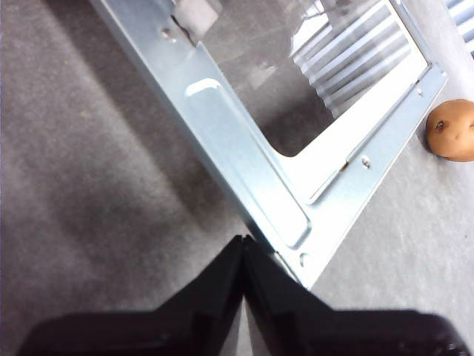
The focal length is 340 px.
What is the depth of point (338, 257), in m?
0.218
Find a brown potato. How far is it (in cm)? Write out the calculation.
Position in the image: (449, 122)
Edge pixels: (449, 101), (449, 159)
Apparent span = 159 - 101 = 58 px
Physical span ≈ 6.0 cm
Depth = focal length × physical span / apparent span = 340 × 6.0 / 58 = 35.2 cm
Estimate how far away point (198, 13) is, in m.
0.125
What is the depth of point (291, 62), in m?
0.249
